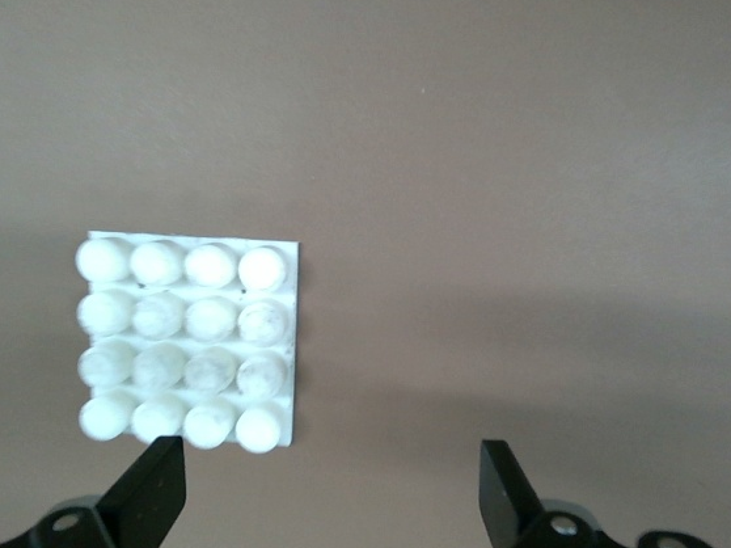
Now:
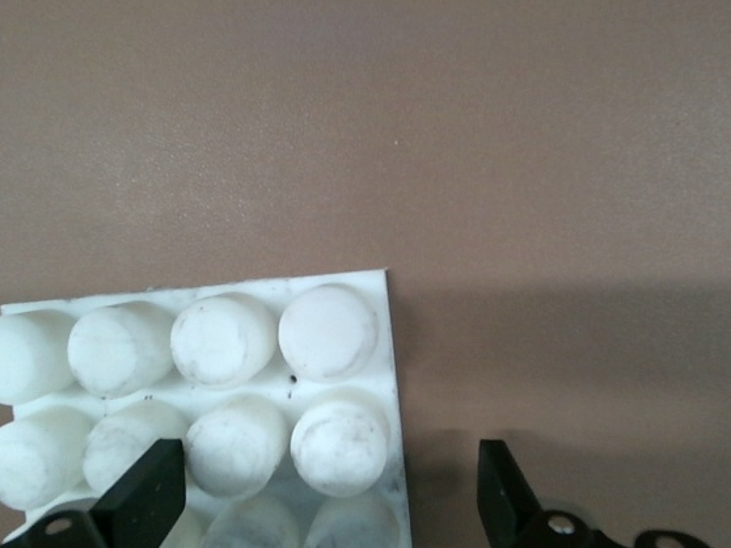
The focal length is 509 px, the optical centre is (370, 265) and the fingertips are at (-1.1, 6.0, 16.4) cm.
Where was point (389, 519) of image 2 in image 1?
[282, 364]
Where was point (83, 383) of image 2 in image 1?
[136, 278]
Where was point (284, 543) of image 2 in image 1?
[229, 368]
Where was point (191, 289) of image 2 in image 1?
[196, 237]
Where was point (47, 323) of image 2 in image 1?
[117, 244]
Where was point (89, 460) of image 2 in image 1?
[136, 316]
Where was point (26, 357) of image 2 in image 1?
[108, 261]
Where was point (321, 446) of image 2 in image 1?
[252, 323]
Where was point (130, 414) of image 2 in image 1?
[159, 296]
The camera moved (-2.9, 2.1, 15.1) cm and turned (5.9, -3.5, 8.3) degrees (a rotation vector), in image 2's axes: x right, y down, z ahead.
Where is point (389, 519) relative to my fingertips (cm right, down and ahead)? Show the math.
In image 1: (282, 364)
Lens distortion: small
Corrected for the turn = (282, 364) rotated by (-5.9, 3.5, -8.3) degrees = (331, 428)
Disparity in y = 428 - 519 = -91 px
Pixels from centre = 428 - 265 = 163 px
Depth = (focal length × move down - pixels from centre × move ahead) / disparity = (509 × 2.1 - 163 × 15.1) / (-91) = (1068.9 - 2461.3) / (-91) = -1392.4 / (-91) = 15.3 cm
Right of the camera = (x - centre x) × depth / focal length = (389 - 370) × 15.3 / 509 = 0.6 cm
Down from the camera = (y - centre y) × depth / focal length = (519 - 265) × 15.3 / 509 = 7.6 cm
Offset = (right, down, depth) - fingertips = (0.6, 7.6, 15.3) - (-1.1, 6.0, 16.4) = (1.7, 1.6, -1.1) cm
Between the fingers? maybe
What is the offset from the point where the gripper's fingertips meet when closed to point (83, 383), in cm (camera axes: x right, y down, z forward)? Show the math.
In image 1: (136, 278)
Lens distortion: small
Corrected for the turn = (136, 278) rotated by (-5.9, 3.5, -8.3) degrees = (178, 361)
Disparity in x = 178 - 83 = 95 px
Pixels from centre = 178 - 370 = -192 px
Depth = (focal length × move right - pixels from centre × move ahead) / disparity = (509 × (-2.9) - (-192) × 15.1) / 95 = (-1476.1 - (-2899.2)) / 95 = 1423.1 / 95 = 15.0 cm
Right of the camera = (x - centre x) × depth / focal length = (83 - 370) × 15.0 / 509 = -8.5 cm
Down from the camera = (y - centre y) × depth / focal length = (383 - 265) × 15.0 / 509 = 3.5 cm
Offset = (right, down, depth) - fingertips = (-8.5, 3.5, 15.0) - (-1.1, 6.0, 16.4) = (-7.4, -2.5, -1.4) cm
Between the fingers? no
